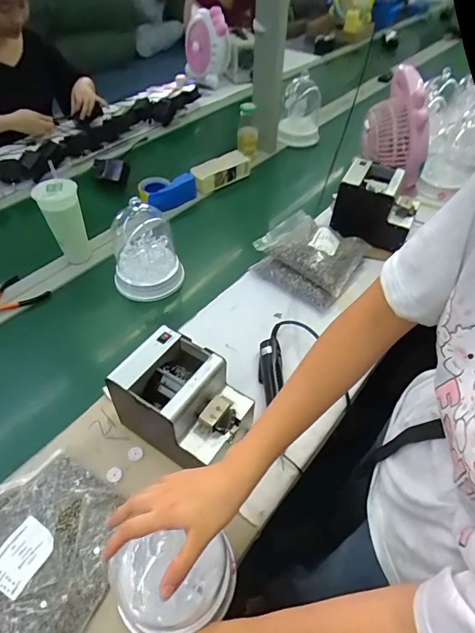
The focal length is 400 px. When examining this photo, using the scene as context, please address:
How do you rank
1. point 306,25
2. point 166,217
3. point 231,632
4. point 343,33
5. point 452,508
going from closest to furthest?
point 452,508
point 231,632
point 166,217
point 343,33
point 306,25

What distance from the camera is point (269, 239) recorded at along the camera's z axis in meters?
0.91

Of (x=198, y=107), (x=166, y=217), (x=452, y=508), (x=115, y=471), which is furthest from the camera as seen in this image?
(x=198, y=107)

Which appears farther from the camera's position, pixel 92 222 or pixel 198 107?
pixel 198 107

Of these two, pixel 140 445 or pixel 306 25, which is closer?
pixel 140 445

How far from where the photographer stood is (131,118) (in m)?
1.41

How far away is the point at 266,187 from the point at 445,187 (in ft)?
1.81

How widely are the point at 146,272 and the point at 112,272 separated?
0.406 feet

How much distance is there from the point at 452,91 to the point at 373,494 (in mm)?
1418

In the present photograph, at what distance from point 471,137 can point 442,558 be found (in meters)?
1.17

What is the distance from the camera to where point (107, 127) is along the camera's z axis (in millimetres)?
1366

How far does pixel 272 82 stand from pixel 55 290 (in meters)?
0.87

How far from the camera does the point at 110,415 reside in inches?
26.73

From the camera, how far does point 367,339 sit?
0.41 meters

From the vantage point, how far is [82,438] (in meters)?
0.64

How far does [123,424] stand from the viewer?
66.3cm

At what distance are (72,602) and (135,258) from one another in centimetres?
59.3

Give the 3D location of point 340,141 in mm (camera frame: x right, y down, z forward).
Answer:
(424, -723, 1655)

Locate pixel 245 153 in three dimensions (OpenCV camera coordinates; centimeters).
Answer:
(2.5, -49.4, 121.5)

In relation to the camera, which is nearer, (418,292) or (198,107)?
(418,292)

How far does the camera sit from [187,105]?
5.010 ft

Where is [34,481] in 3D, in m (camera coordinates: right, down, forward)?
(-0.293, 0.238, 0.580)

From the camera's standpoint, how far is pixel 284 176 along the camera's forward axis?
4.721 ft
